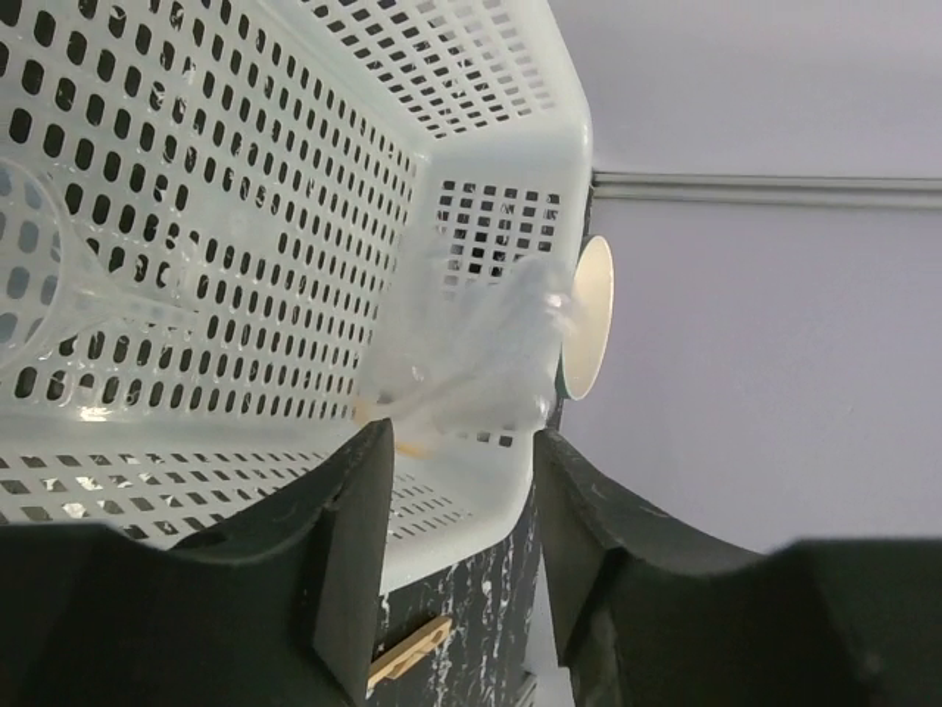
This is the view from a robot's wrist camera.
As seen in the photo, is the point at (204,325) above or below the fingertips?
Above.

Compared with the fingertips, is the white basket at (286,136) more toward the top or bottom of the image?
Top.

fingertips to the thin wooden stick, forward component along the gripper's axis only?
2.4 centimeters.

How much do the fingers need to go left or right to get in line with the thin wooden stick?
Left by 5.6 centimeters.

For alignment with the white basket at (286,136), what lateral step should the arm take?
Left by 8.7 centimeters.

